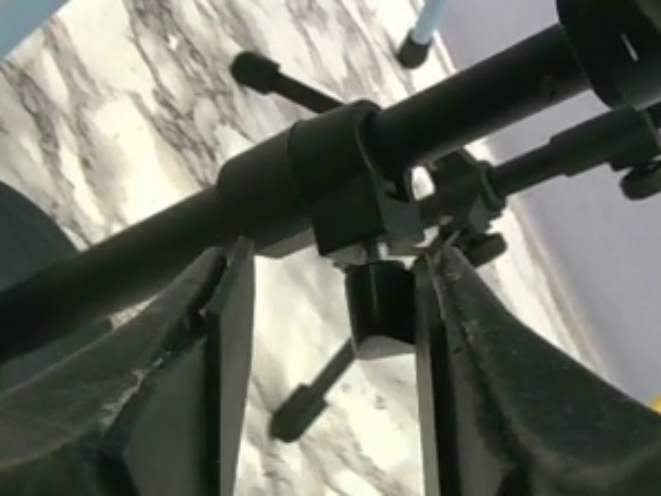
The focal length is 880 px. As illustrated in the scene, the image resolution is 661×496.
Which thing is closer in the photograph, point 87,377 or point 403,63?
point 87,377

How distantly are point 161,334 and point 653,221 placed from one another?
60.3cm

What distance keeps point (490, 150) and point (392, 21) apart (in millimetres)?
139

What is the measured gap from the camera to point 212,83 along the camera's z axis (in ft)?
1.265

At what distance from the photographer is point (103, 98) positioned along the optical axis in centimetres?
32.4

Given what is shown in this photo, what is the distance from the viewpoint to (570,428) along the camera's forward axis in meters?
0.074

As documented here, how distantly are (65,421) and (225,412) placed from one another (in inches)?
1.98

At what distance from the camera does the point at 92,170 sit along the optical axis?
0.308 metres

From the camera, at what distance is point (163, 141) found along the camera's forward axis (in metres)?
0.344

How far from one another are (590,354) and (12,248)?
528 millimetres

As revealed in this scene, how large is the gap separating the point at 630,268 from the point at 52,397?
63.2cm

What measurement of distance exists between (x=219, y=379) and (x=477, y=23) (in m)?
0.581

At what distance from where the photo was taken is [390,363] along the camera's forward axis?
0.425 metres

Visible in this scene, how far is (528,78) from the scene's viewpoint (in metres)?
0.146

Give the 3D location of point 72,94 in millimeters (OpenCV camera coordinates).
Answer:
(-92, -55, 312)

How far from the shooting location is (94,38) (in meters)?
0.332

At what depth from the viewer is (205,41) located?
394 millimetres

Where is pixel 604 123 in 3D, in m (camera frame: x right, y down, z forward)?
(0.106, -0.048, 0.331)

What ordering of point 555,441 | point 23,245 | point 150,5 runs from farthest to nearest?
point 150,5
point 23,245
point 555,441

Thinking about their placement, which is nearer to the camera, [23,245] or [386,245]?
[386,245]

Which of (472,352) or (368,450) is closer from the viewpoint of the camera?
(472,352)

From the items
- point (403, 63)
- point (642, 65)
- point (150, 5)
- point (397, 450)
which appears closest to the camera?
point (642, 65)

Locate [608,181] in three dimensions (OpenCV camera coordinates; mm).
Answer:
(211, -51, 652)
